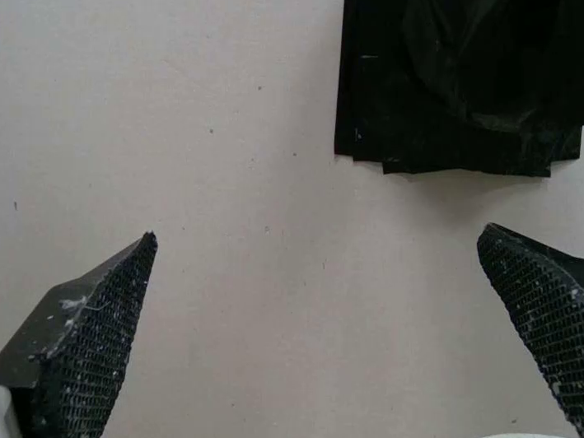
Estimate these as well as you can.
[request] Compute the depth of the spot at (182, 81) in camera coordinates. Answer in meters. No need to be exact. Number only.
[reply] 0.49
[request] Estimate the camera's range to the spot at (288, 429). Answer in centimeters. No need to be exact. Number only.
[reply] 58
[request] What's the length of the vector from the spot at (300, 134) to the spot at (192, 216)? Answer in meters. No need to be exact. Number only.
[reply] 0.16
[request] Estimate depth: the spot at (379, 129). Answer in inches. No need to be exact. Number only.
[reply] 19
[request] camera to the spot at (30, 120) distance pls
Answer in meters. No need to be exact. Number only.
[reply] 0.50
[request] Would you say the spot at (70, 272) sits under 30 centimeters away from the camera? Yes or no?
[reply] No.
